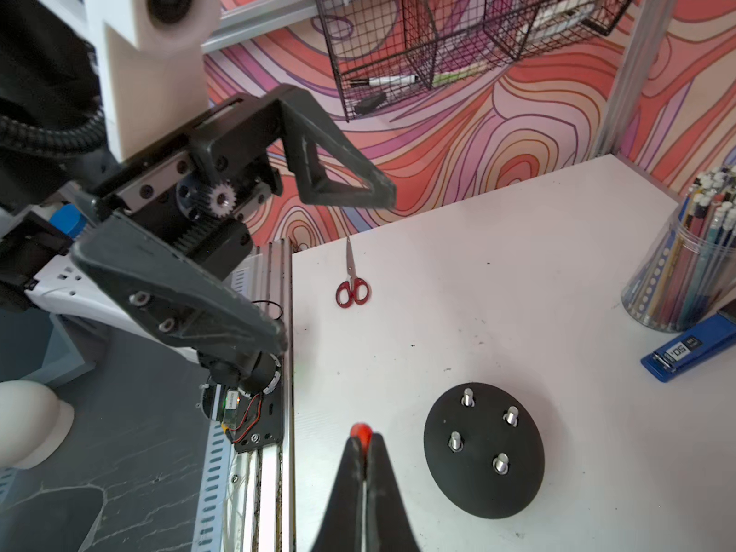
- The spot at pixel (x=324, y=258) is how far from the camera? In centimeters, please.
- Approximately 64.7 centimeters.
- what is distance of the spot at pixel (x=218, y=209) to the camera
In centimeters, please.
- About 17.6 centimeters from the camera.
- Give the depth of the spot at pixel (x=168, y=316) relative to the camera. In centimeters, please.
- Looks like 14.7 centimeters.
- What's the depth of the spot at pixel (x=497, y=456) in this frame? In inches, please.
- Looks like 11.1 inches.
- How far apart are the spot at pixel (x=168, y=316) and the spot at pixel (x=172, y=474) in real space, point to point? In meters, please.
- roughly 0.430 meters
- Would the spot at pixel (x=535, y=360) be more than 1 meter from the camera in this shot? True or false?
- False
